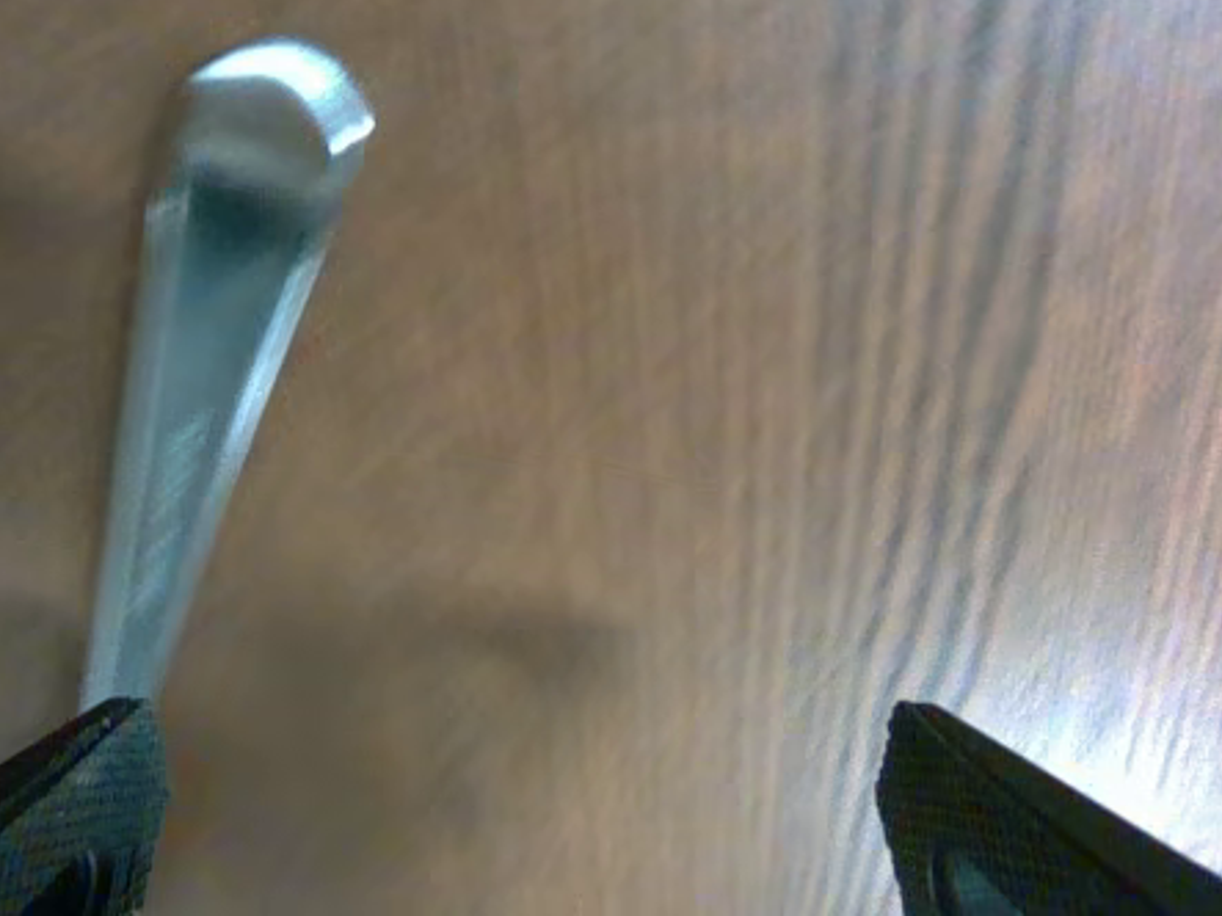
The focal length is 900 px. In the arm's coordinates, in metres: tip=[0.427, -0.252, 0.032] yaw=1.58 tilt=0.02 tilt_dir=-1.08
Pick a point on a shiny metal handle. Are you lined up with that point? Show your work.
Shiny metal handle: at (277, 117)
Going straight down, the gripper lands at: (514, 556)
Gap right in the picture ≈ -0.027 m
Gap up in the picture ≈ 0.059 m
Picture right, in the arm's axes = (cos(yaw), sin(yaw)) = (cos(1.58), sin(1.58)) = (-0.009, 1.000)
Picture up, in the arm's axes = (-sin(yaw), cos(yaw)) = (-1.000, -0.009)
Move = gap right * picture right + gap up * picture up = -0.027 * (-0.009, 1.000) + 0.059 * (-1.000, -0.009) = (-0.059, -0.028) m
Target = tip + move = (0.427, -0.252) + (-0.059, -0.028) = (0.368, -0.280) m
Distance to move = sqrt((-0.059)^2 + (-0.028)^2) = 0.065 m
Lined up (within 0.02 m)? 0.065 >= 0.02, so no
